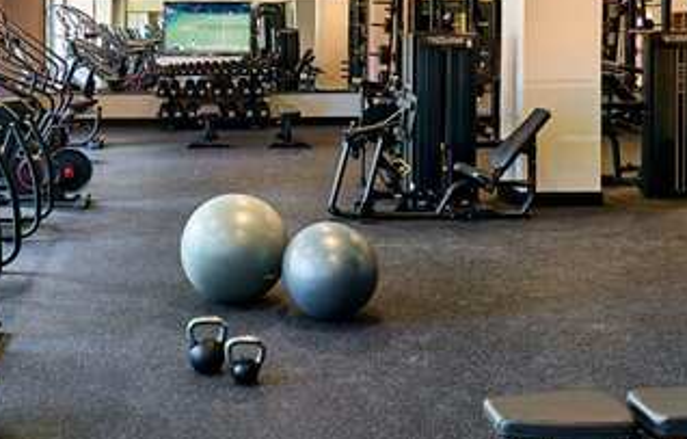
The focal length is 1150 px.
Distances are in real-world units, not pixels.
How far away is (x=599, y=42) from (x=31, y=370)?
5630mm

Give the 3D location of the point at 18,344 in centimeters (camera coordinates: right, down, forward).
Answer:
(-134, 52, 466)

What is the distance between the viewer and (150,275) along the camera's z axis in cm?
610

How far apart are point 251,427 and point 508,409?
1.32 m

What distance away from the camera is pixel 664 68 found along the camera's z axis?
9124 millimetres

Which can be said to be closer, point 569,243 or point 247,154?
point 569,243

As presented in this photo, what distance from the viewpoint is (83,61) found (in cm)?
1078

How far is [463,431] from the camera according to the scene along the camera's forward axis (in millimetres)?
3697

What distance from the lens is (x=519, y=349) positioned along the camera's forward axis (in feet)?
15.5

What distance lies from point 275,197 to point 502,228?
1.99 meters

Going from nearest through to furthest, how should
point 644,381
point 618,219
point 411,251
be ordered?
1. point 644,381
2. point 411,251
3. point 618,219

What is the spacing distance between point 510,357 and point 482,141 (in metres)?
7.66

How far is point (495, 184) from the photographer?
8.02 metres

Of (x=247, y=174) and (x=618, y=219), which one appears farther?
(x=247, y=174)

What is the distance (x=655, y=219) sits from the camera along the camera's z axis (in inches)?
321

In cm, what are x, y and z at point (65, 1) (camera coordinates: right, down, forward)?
(-375, -295, 1520)

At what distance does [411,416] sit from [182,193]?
18.7 feet

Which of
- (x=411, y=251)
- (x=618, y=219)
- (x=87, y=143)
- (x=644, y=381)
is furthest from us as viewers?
(x=87, y=143)

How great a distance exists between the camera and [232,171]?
35.1 feet

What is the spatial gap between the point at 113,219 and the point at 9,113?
2.44 metres

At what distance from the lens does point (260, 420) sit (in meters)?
3.78

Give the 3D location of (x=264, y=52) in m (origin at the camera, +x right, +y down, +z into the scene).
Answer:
(-1.07, -2.25, 15.46)

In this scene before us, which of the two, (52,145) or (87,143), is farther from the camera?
(87,143)
